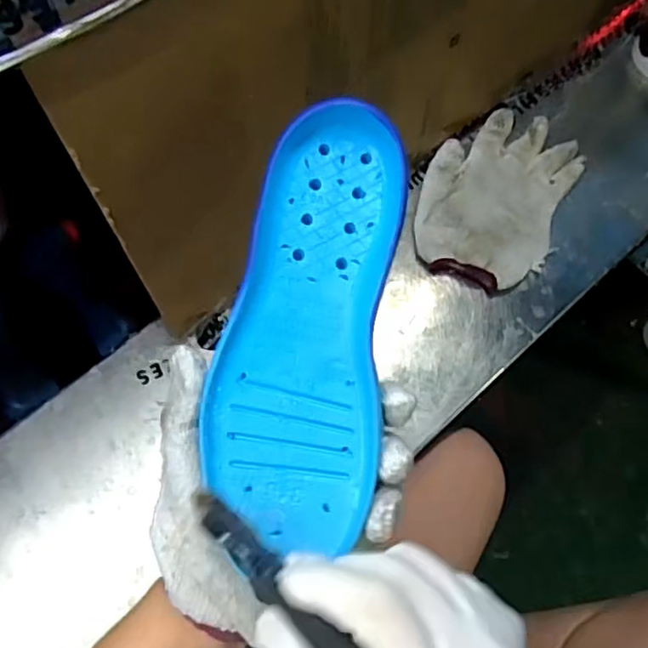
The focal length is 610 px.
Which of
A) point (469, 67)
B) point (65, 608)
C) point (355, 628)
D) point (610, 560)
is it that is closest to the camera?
point (355, 628)

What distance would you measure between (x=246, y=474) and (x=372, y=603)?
0.372ft

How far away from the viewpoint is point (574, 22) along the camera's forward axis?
62.6 centimetres

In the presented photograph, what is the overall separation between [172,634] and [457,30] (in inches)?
18.00

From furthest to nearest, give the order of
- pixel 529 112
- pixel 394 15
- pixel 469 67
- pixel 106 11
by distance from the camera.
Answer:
pixel 529 112
pixel 469 67
pixel 394 15
pixel 106 11

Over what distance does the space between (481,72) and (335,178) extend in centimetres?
31.9

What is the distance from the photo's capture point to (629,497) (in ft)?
4.162

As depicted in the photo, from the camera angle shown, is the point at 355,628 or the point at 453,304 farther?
the point at 453,304

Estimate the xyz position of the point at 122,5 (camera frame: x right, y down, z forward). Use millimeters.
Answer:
(-87, -137, 263)

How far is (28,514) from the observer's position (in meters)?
0.514

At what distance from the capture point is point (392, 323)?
0.575m

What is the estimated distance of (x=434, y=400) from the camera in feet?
1.803

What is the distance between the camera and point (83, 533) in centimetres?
50.8

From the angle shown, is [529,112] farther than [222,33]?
Yes

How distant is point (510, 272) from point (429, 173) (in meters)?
0.125

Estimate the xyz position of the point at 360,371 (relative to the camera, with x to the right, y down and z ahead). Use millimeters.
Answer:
(19, 24, 310)

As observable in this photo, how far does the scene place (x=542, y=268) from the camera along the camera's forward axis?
0.592 meters

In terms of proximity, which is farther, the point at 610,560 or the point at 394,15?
the point at 610,560

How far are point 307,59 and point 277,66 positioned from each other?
22 mm

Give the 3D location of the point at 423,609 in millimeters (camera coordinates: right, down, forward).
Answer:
(35, 102, 218)

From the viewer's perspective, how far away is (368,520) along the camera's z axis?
0.301 metres

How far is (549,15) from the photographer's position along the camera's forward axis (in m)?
0.574

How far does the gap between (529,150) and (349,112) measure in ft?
1.228
